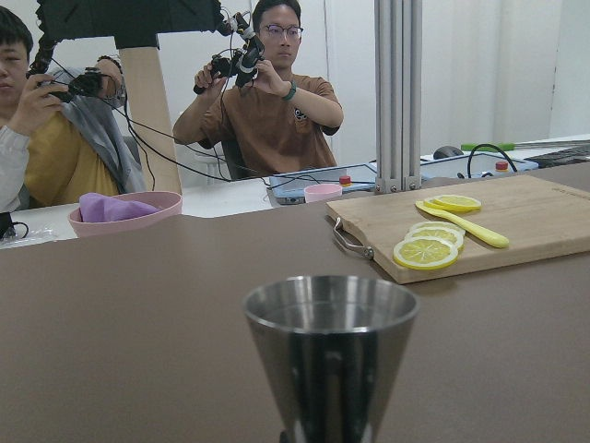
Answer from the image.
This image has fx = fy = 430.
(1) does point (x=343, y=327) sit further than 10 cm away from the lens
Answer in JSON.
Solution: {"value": true}
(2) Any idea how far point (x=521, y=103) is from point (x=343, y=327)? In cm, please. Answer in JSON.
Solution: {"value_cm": 260.4}
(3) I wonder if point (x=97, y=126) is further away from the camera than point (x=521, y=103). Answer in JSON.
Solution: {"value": false}
